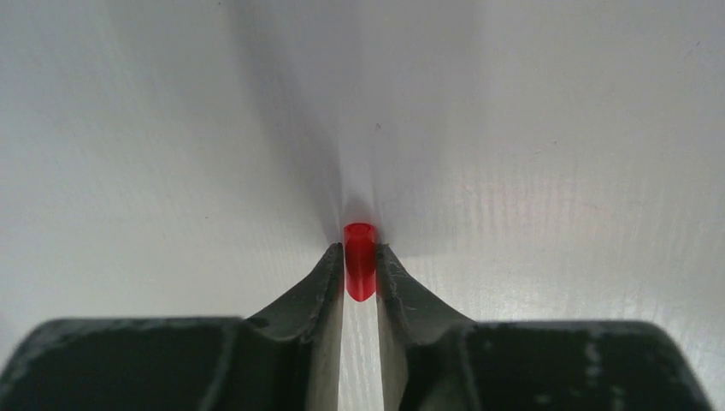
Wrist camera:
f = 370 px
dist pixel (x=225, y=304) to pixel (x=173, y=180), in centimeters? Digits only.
6.3

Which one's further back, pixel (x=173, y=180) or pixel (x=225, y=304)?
pixel (x=225, y=304)

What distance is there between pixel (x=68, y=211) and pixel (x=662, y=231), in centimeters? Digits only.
23.6

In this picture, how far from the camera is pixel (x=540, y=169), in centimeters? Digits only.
12.6

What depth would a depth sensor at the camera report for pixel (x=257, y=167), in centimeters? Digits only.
13.7

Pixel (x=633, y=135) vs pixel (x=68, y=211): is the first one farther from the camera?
nope

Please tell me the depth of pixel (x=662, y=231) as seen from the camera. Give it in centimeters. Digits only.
13.1

